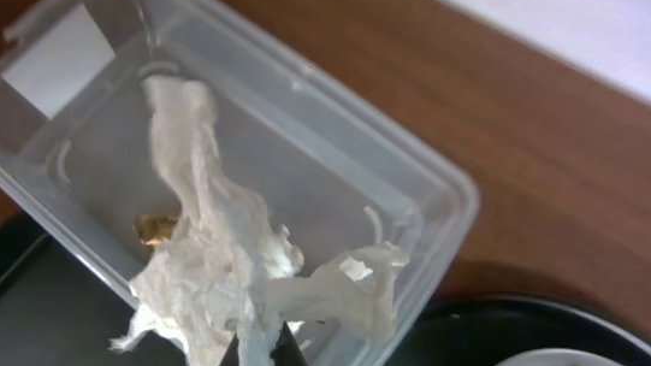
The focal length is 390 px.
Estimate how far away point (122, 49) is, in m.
0.361
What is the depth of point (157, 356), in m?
0.309
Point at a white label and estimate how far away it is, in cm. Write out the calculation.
Pixel: (52, 72)
Opposite edges: (25, 97), (98, 27)
Apparent size = sqrt((98 - 25)^2 + (97 - 27)^2) = 101 px
Real size ≈ 8.2 cm
Distance from the camera = focal length * real size / apparent size = 390 * 8.2 / 101 = 31.7 cm
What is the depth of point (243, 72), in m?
0.342
